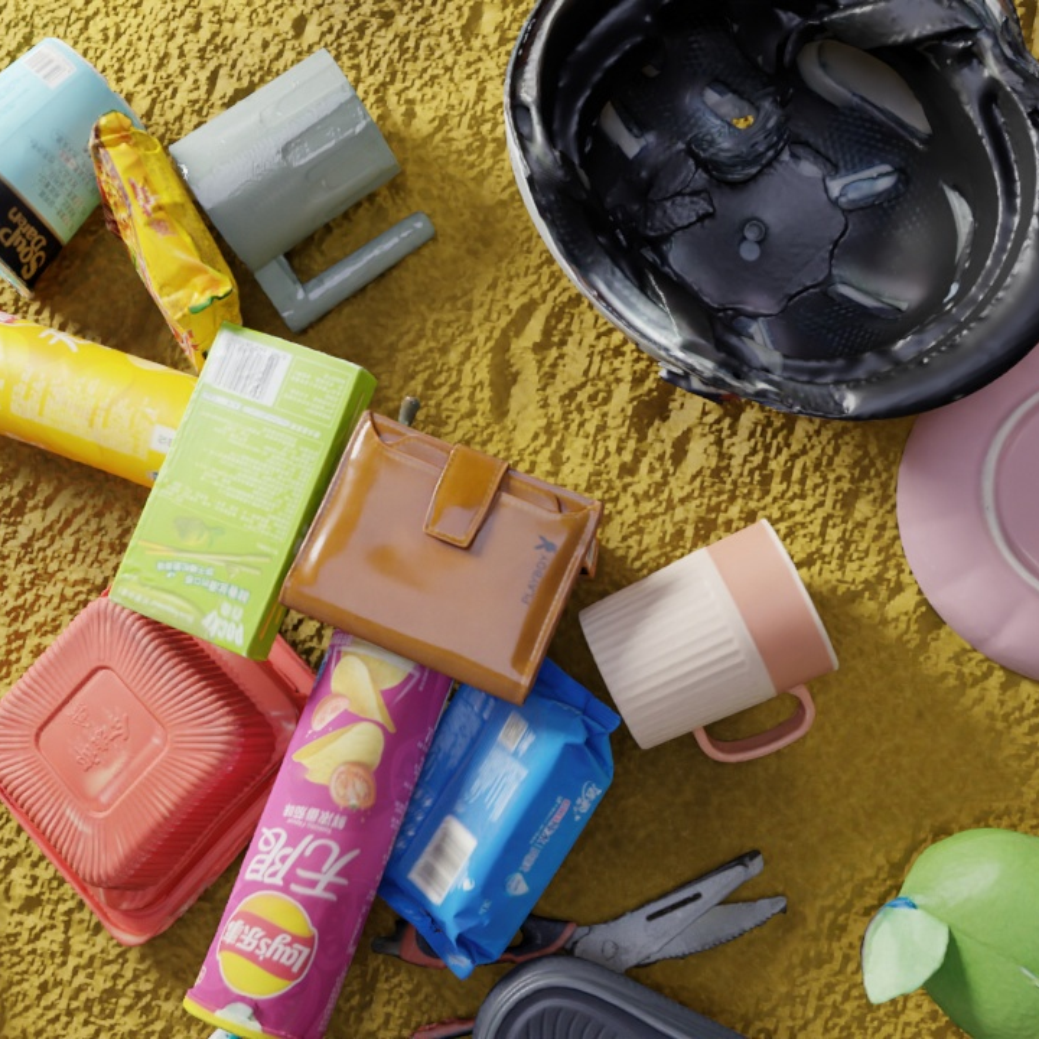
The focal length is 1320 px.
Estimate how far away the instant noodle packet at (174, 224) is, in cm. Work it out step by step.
Edges: (99, 118), (219, 330)
Physical span ≈ 13.5 cm
Span in pixels = √((219 − 99)² + (330 − 118)²) = 244 px
Distance from the camera = focal length × physical span ÷ span in pixels = 1320 × 13.5 ÷ 244 = 73.0 cm
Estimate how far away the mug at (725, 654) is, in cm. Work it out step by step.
Edges: (615, 707), (815, 607)
Physical span ≈ 11.4 cm
Span in pixels = √((815 − 615)² + (707 − 607)²) = 224 px
Distance from the camera = focal length × physical span ÷ span in pixels = 1320 × 11.4 ÷ 224 = 67.2 cm
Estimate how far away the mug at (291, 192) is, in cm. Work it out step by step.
Edges: (246, 97), (368, 284)
Physical span ≈ 12.6 cm
Span in pixels = √((368 − 246)² + (284 − 97)²) = 223 px
Distance from the camera = focal length × physical span ÷ span in pixels = 1320 × 12.6 ÷ 223 = 74.6 cm
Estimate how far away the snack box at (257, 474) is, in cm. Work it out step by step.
Edges: (300, 345), (185, 632)
Physical span ≈ 15.7 cm
Span in pixels = √((300 − 185)² + (632 − 345)²) = 309 px
Distance from the camera = focal length × physical span ÷ span in pixels = 1320 × 15.7 ÷ 309 = 67.1 cm
